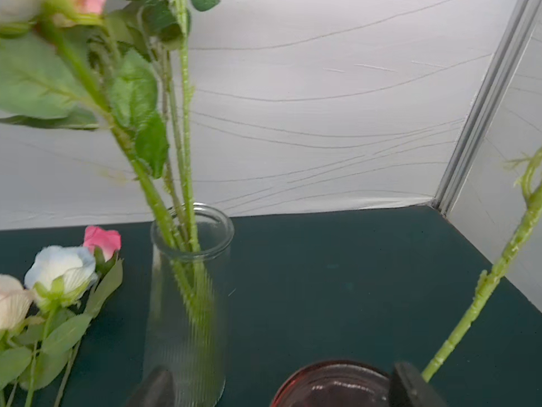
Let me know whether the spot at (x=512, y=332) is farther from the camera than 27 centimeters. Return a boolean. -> True
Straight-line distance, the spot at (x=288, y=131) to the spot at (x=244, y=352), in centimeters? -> 32.5 centimeters.
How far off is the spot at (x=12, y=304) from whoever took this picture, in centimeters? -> 42.1 centimeters.
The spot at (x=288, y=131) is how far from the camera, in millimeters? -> 616 millimeters.
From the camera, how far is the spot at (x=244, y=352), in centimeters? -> 46.3 centimeters.
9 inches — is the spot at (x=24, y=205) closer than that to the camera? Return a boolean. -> False
